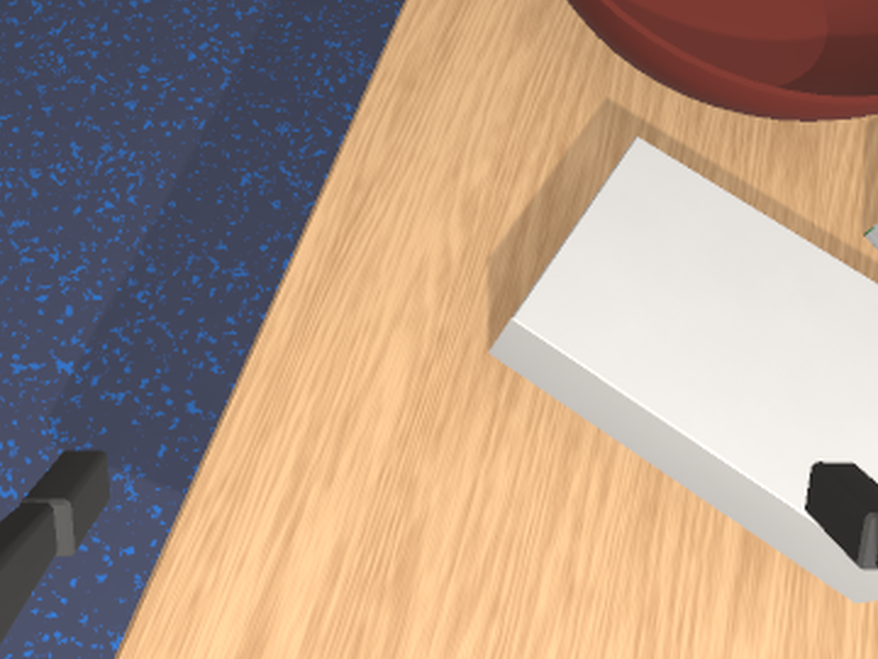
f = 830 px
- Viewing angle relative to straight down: 25°
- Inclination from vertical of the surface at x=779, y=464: 90°
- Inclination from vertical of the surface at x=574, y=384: 0°
